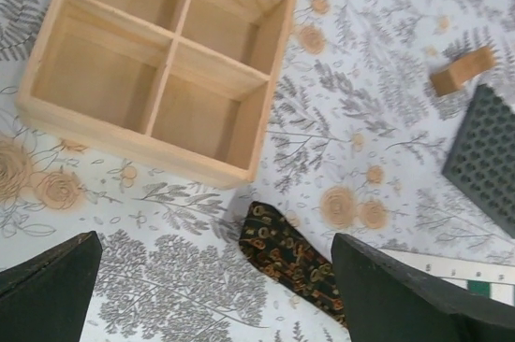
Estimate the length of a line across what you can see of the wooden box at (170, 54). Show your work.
Physical size ≈ 15.8 cm
Edge pixels: (43, 24), (275, 79)
Size in pixels = sqrt((275 - 43)^2 + (79 - 24)^2) = 238 px
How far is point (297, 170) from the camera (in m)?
0.358
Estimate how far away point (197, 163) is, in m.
0.269
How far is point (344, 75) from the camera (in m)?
0.389
